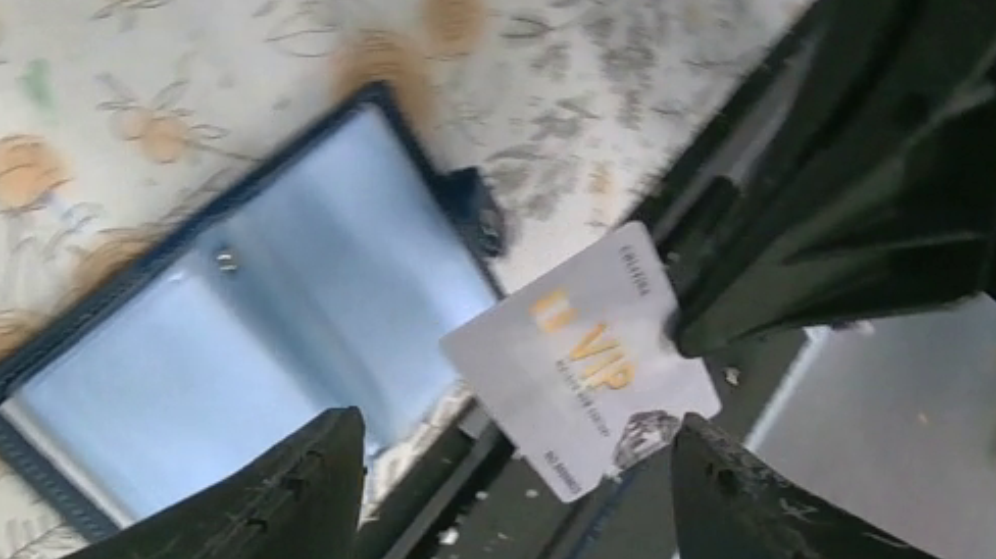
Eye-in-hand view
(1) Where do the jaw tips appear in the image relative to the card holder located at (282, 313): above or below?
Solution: Below
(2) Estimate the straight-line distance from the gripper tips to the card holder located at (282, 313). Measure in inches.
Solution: About 5.5 inches
